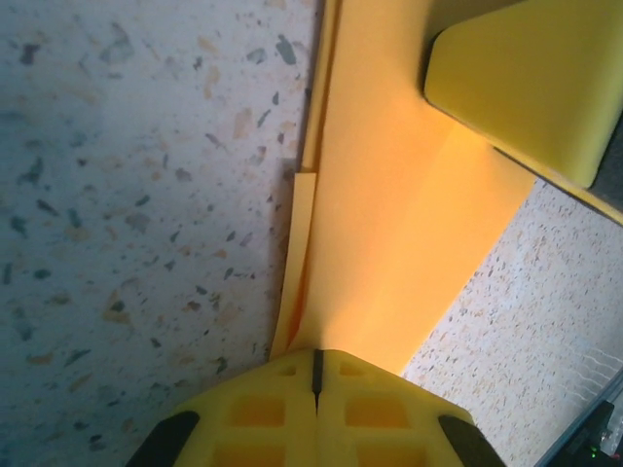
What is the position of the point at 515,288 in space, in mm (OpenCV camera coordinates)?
(88, 24, 162)

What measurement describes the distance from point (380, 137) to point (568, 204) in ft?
0.444

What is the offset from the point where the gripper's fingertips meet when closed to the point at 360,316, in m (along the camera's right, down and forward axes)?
(0.011, -0.013, 0.005)

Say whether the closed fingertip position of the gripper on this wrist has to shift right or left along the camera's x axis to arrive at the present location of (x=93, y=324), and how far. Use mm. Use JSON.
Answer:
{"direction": "left", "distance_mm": 35}

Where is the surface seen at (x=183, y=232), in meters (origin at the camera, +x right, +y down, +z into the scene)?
(-0.022, 0.000, 0.064)

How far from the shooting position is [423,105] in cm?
8.9

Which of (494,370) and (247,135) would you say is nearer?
(247,135)

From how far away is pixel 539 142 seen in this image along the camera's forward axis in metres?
0.067

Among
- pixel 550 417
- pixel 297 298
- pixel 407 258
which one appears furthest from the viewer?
pixel 550 417

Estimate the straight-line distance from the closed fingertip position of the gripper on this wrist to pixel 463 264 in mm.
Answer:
63

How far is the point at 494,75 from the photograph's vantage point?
0.073 metres

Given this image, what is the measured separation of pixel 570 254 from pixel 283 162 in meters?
0.190

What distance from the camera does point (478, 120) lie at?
76mm

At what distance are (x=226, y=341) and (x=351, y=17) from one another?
0.067m

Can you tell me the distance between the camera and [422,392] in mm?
70

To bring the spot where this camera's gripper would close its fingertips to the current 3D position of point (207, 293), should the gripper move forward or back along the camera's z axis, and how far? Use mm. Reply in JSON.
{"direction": "back", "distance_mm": 23}

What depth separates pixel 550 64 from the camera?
6.4 cm

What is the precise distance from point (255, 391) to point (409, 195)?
0.192 feet

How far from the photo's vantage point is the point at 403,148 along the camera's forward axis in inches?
3.51

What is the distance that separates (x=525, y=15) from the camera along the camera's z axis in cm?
6.7

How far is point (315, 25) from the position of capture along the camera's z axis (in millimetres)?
67

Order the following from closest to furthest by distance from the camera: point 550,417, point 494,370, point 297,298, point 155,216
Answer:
1. point 155,216
2. point 297,298
3. point 494,370
4. point 550,417

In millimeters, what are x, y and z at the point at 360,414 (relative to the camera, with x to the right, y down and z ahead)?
(9, 34, 71)

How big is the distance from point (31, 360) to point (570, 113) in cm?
9.4

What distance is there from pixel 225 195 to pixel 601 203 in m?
0.072

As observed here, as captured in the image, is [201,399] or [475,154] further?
[475,154]

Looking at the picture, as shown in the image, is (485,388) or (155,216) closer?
(155,216)
